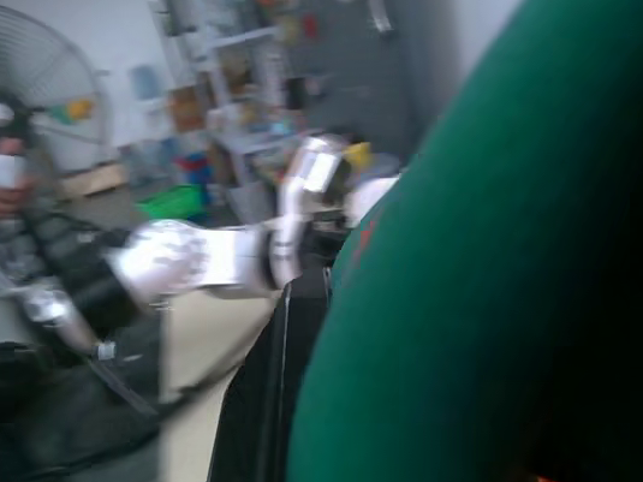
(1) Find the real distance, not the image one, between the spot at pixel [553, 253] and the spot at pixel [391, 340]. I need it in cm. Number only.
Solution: 2.4
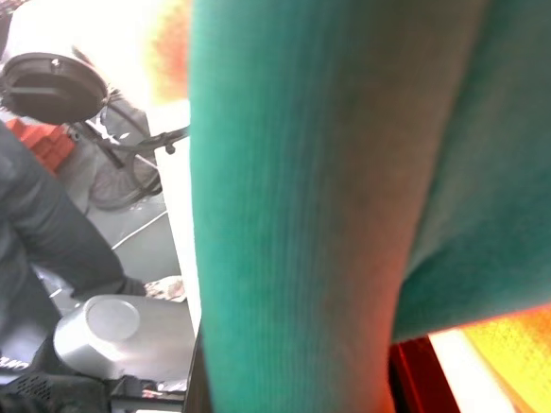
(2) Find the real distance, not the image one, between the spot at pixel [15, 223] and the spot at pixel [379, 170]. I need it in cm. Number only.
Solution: 83.9
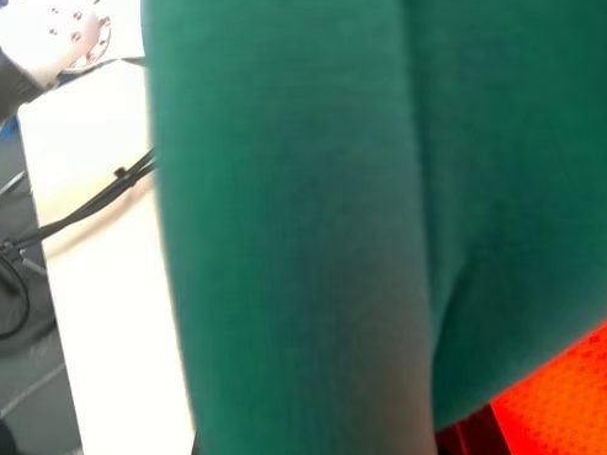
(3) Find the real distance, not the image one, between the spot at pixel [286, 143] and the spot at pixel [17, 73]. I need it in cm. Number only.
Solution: 29.8
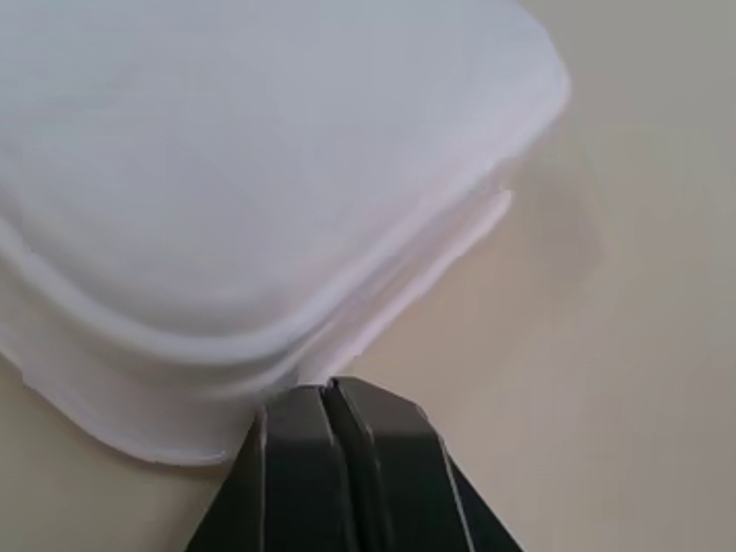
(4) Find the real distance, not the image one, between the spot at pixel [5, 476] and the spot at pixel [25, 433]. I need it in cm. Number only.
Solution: 0.6
